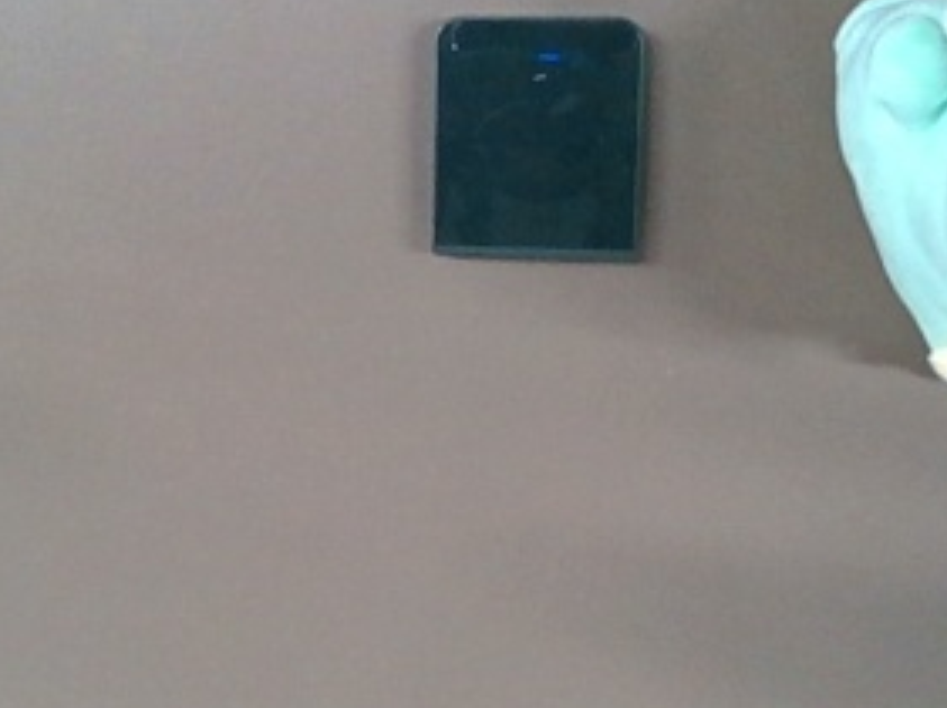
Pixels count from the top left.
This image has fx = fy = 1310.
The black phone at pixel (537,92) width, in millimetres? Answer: Something like 72mm.
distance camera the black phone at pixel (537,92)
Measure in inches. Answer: 17.7in from the camera.
